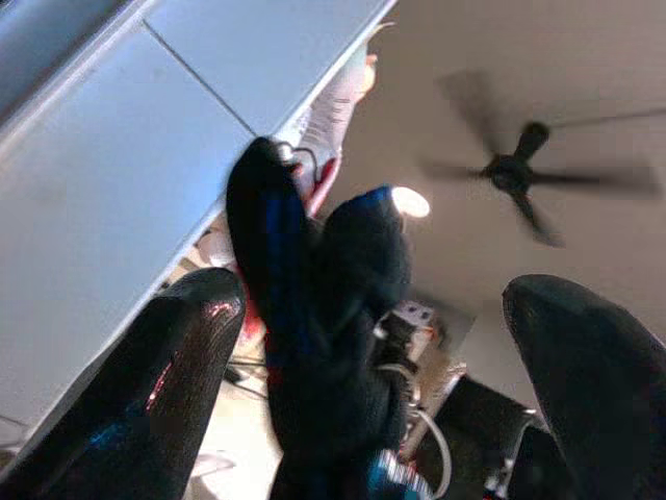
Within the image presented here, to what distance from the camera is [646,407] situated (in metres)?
0.062

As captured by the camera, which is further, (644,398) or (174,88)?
(174,88)

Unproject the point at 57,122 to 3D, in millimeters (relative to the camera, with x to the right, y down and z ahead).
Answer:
(-191, -87, 289)

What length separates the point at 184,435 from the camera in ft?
0.241

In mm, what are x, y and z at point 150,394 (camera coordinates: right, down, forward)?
(-27, 21, 62)

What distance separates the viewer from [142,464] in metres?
0.062

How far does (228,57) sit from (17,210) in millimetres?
196

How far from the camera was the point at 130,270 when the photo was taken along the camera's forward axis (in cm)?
34.5

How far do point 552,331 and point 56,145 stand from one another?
32.8 centimetres

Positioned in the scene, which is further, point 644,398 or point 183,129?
point 183,129

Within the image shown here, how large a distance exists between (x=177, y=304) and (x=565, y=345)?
7.1 centimetres

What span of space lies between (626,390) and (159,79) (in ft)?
1.147

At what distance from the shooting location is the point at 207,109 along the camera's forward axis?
1.152ft

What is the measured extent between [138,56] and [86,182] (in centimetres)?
10.0

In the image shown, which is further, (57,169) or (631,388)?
(57,169)

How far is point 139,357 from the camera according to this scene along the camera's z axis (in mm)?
66

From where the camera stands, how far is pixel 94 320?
338mm

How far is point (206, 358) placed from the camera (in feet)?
0.259

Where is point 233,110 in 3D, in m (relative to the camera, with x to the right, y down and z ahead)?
(-0.089, -0.118, 0.364)

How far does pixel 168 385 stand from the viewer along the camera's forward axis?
0.215 ft
